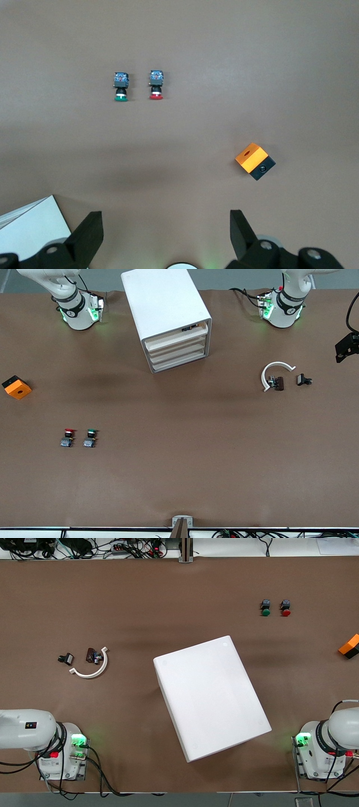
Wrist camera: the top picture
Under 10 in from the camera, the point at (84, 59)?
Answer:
no
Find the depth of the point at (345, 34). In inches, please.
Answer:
Somewhere near 23.9 in.
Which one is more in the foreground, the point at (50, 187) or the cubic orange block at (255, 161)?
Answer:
The cubic orange block at (255, 161).
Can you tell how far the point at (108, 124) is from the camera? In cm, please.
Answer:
Looks like 65.6 cm.
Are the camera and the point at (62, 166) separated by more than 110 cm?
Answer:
no
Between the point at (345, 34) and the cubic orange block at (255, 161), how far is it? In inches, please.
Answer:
Roughly 17.4 in.
